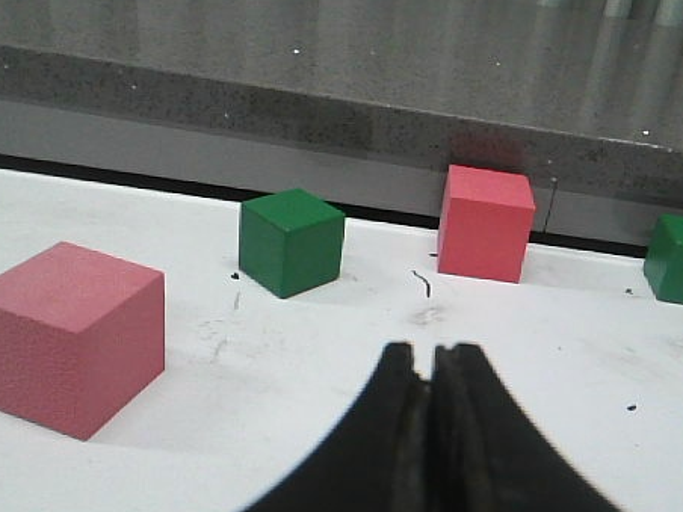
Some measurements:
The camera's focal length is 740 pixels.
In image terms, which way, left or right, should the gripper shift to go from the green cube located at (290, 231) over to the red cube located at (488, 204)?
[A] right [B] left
[A]
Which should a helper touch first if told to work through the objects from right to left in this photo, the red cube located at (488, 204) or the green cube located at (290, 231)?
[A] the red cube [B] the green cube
[A]
